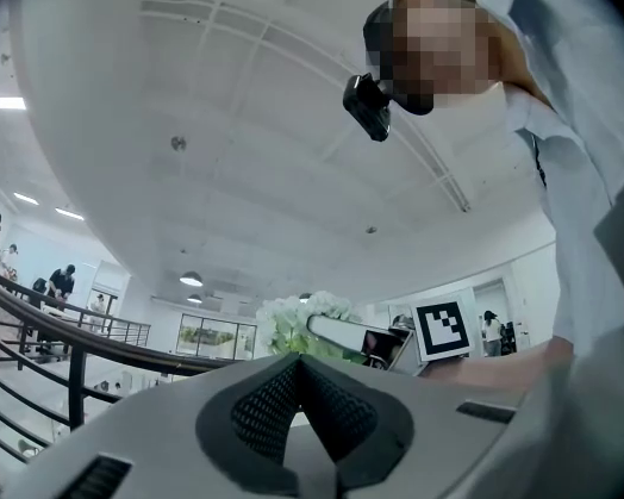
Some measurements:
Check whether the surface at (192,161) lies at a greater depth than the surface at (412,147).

Yes

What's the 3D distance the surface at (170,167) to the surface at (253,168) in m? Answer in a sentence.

A string stretched from the surface at (170,167) to the surface at (253,168) would measure 1.54 m.

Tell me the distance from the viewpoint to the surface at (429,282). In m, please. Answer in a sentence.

The scene depth at the surface at (429,282) is 3.61 m.

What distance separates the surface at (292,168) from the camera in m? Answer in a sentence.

The distance between the camera and the surface at (292,168) comes out to 2.82 m.

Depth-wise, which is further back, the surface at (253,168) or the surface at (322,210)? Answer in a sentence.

Of the surface at (253,168) and the surface at (322,210), the one sitting further away is the surface at (322,210).

